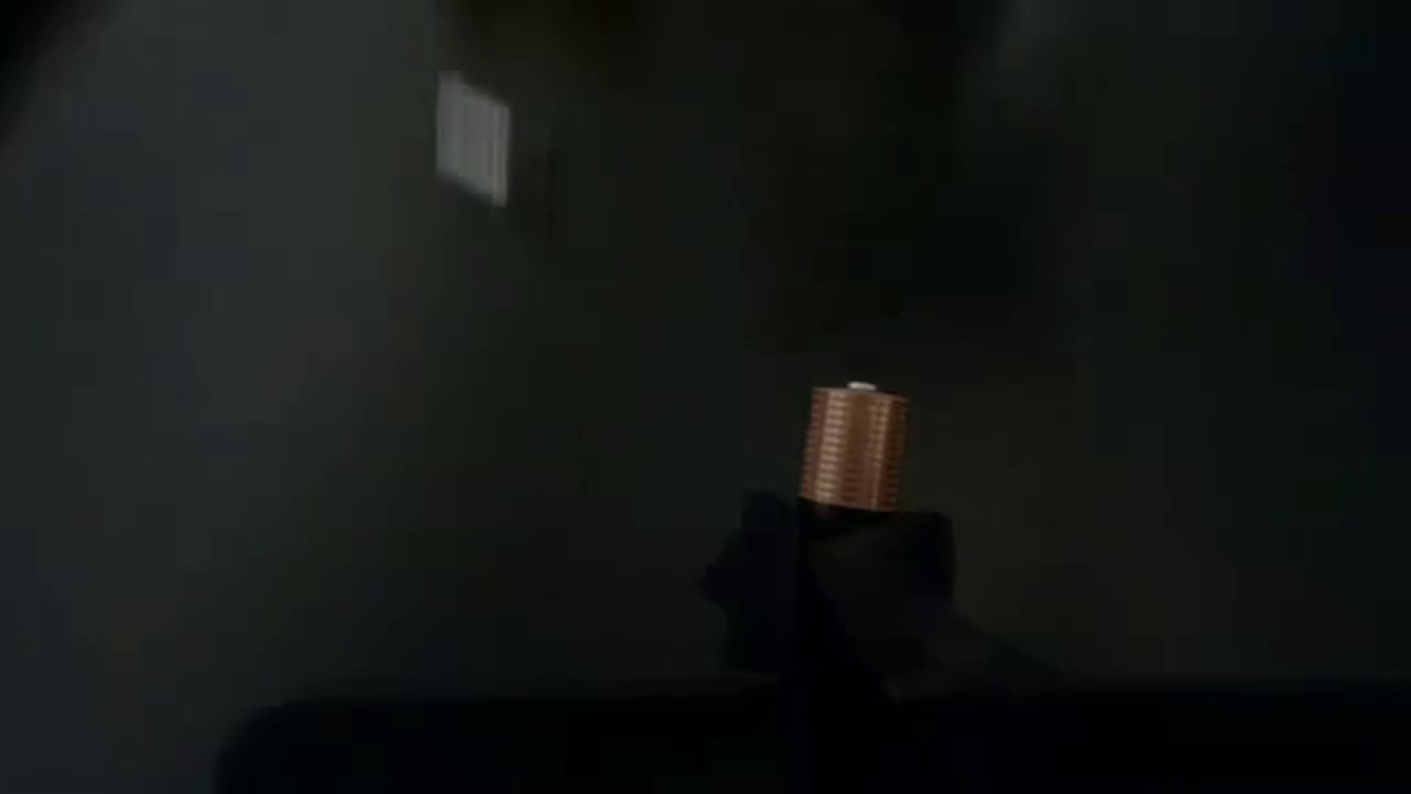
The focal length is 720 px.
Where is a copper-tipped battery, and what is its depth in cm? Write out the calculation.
Location: (854, 448)
Opposite edges: (809, 440), (903, 452)
Size in pixels = sqrt((903 - 809)^2 + (452 - 440)^2) = 95 px
True size: about 1.5 cm
Depth = focal length * true size / size in pixels = 720 * 1.5 / 95 = 11.4 cm
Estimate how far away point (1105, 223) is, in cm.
19.5
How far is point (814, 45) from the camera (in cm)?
23.1
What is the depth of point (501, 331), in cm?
20.7
